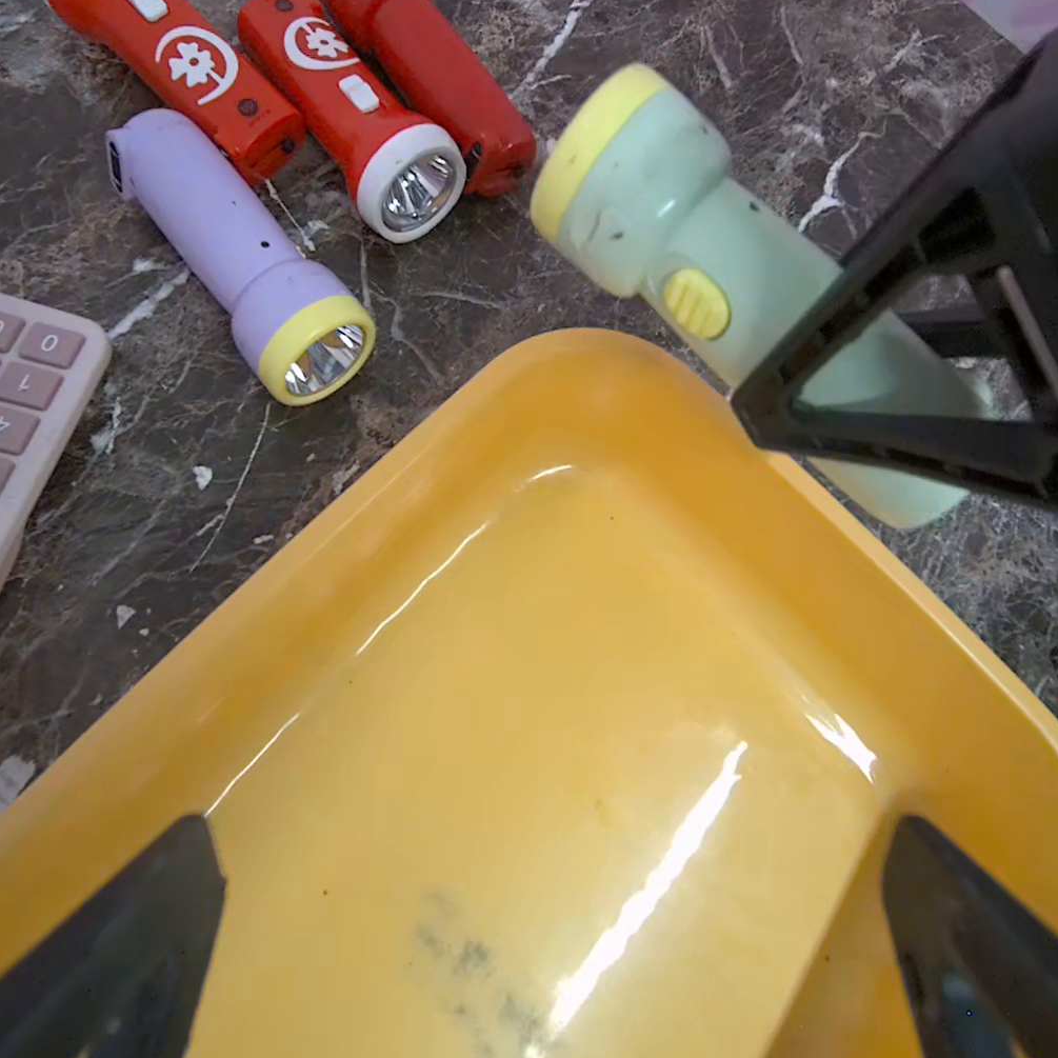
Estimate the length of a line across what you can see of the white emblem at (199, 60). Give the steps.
Real size ≈ 3.2 cm
Edge pixels: (169, 30), (227, 88)
Size in pixels = √((227 − 169)² + (88 − 30)²) = 82 px
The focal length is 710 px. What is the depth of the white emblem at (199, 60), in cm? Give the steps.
Depth = focal length × real size / size in pixels = 710 × 3.2 / 82 = 27.7 cm
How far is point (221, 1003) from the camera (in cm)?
21.4
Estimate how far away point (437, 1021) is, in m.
0.223
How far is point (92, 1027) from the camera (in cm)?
7.0
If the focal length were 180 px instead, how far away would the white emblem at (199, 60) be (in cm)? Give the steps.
Depth = focal length × real size / size in pixels = 180 × 3.2 / 82 = 7.0 cm
